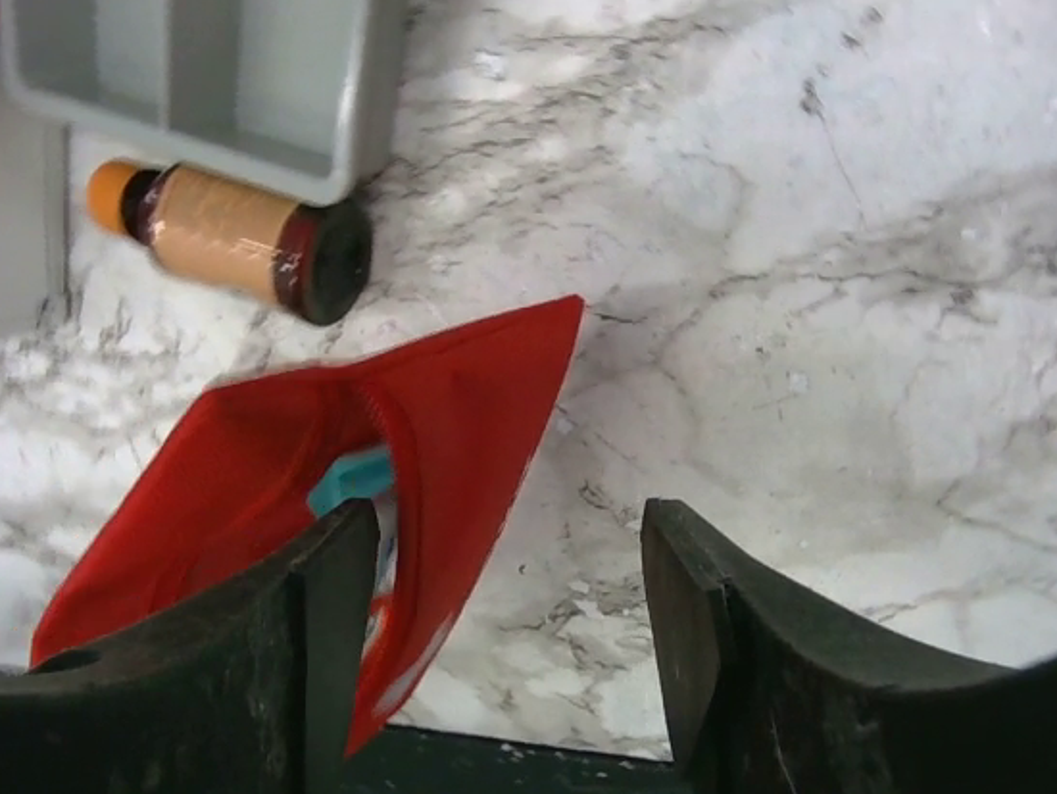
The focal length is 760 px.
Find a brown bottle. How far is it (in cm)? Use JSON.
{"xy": [218, 231], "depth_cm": 24.6}
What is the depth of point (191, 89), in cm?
25.2
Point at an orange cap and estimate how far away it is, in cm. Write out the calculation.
Pixel: (110, 179)
Endpoints: (104, 227), (118, 159)
Span in the image = sqrt((118 - 104)^2 + (227 - 159)^2) = 69 px
Actual span ≈ 2.5 cm
Distance from the camera = focal length * actual span / span in the image = 760 * 2.5 / 69 = 27.5 cm
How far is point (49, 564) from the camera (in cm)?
41.7
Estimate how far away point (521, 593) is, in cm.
31.0
